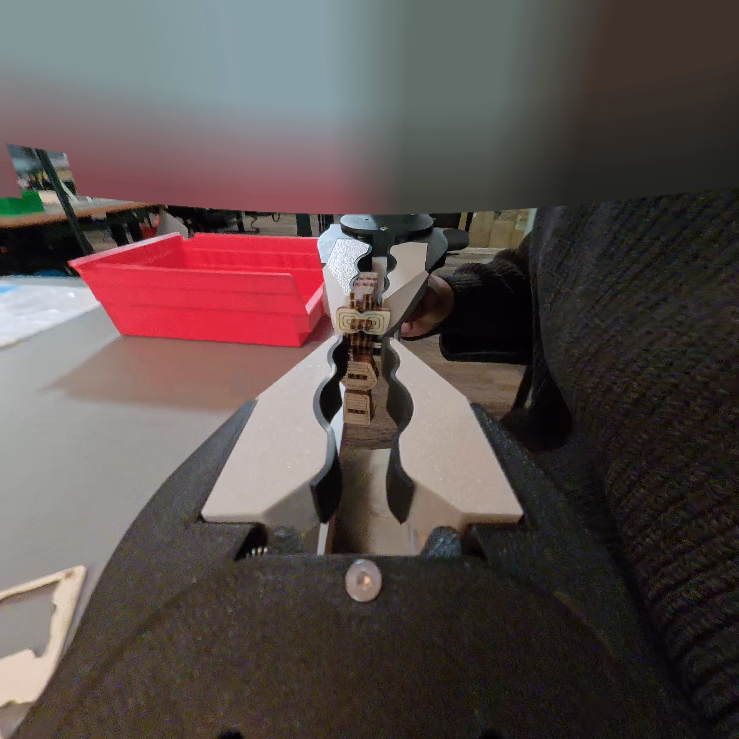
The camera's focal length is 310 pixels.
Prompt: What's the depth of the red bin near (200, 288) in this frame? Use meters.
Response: 0.373 meters.

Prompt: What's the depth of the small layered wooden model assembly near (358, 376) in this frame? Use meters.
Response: 0.147 meters.

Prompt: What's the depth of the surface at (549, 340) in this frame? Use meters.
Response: 0.197 meters.

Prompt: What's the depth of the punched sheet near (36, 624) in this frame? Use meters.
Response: 0.166 meters.

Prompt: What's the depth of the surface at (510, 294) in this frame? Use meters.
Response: 0.342 meters.

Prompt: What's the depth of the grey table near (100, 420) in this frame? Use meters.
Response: 0.297 meters.

